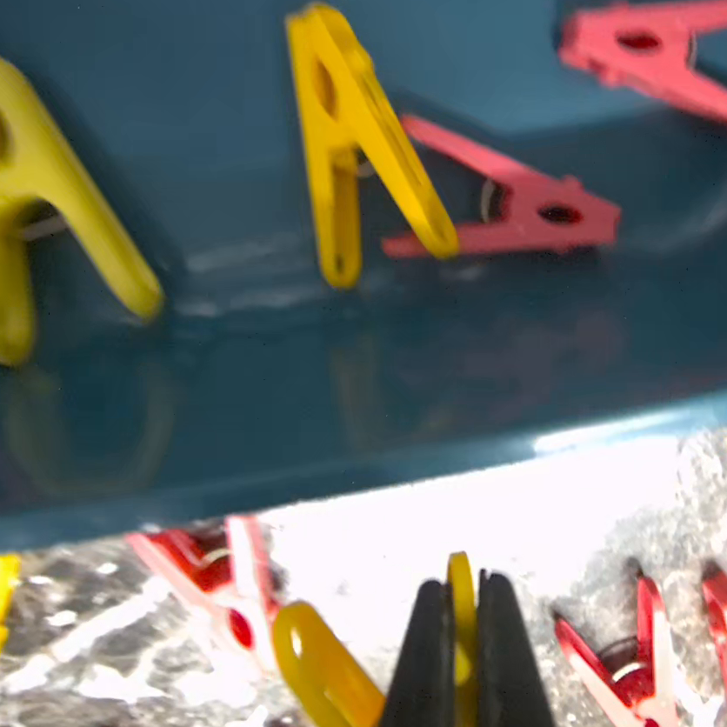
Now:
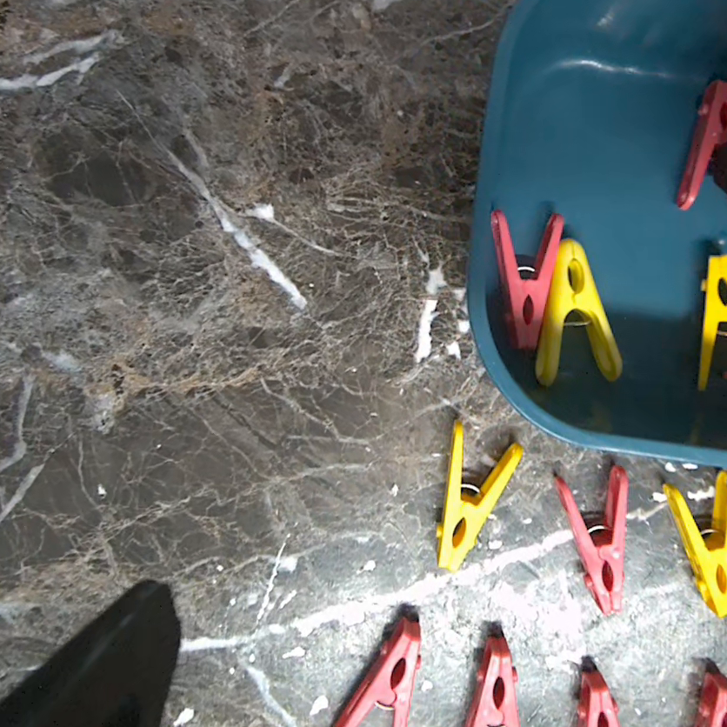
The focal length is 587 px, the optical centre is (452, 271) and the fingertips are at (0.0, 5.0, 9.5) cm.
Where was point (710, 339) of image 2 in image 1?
[322, 189]
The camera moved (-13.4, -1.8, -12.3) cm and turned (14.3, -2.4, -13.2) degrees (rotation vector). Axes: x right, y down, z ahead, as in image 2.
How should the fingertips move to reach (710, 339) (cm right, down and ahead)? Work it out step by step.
Same point in image 1: (322, 189)
Lens distortion: small
Corrected for the turn = (322, 189) rotated by (-14.3, 2.4, 13.2) degrees = (354, 311)
Disparity in x = 354 - 710 = -356 px
Pixels from centre = 354 - 452 = -98 px
Depth = (focal length × move right - pixels from centre × move ahead) / disparity = (587 × (-13.4) - (-98) × (-12.3)) / (-356) = (-7865.8 - 1205.4) / (-356) = -9071.2 / (-356) = 25.5 cm
Right of the camera ≈ 11.2 cm
Down from the camera ≈ 2.8 cm
Offset = (right, down, depth) - fingertips = (11.2, 2.8, 25.5) - (0.0, 5.0, 9.5) = (11.2, -2.2, 16.0) cm
Between the fingers? no
